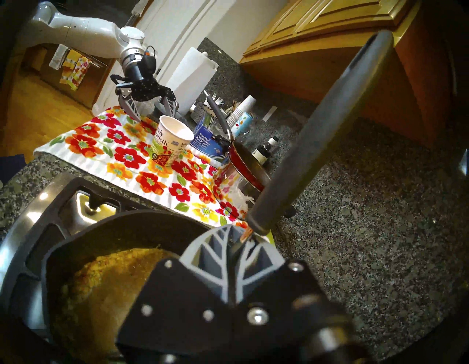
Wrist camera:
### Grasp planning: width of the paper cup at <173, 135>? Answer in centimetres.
Probably around 7.1 centimetres.

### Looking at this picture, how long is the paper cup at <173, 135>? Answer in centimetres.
About 11.5 centimetres.

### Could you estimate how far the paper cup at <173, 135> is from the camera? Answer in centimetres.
The depth is 37.9 centimetres.

